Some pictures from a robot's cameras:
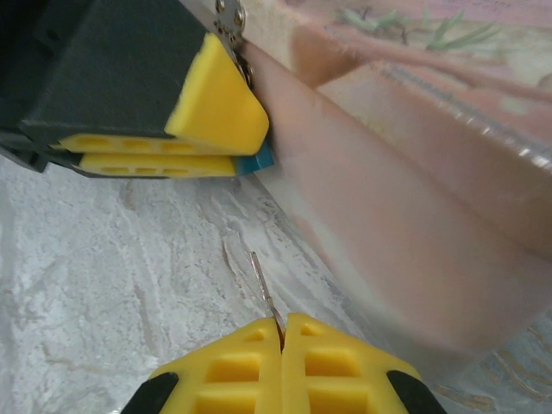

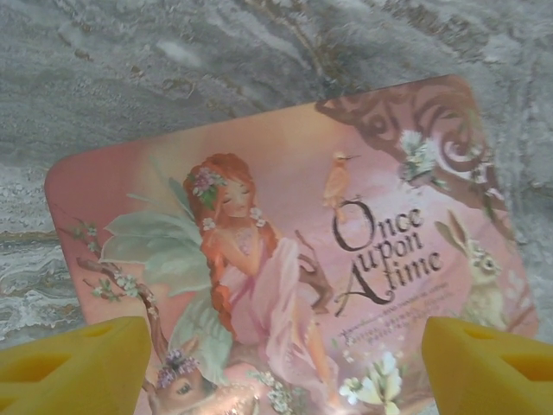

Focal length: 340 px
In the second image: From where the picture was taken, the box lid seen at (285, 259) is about 6.6 inches away.
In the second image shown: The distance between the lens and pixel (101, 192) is 5.7 inches.
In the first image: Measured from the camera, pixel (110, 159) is 4.8 inches away.
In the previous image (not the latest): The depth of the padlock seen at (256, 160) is 5.0 inches.
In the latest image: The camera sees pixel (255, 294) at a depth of 6.4 inches.
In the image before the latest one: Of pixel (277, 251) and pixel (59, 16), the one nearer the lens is pixel (59, 16).
